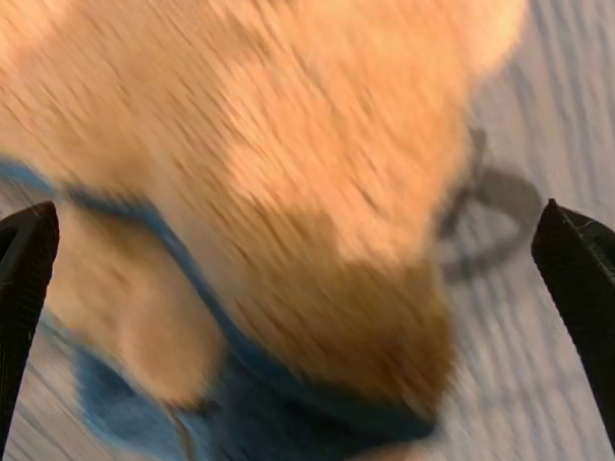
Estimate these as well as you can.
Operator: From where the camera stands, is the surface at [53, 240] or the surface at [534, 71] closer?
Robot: The surface at [53, 240].
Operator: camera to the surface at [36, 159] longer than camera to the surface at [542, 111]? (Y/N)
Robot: N.
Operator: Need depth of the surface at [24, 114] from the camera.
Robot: Approximately 4.9 inches.
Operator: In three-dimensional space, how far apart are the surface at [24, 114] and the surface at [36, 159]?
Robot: Approximately 0.4 inches.
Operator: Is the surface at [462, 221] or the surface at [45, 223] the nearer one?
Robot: The surface at [45, 223].
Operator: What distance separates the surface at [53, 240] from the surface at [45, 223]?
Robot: Approximately 0.3 inches.
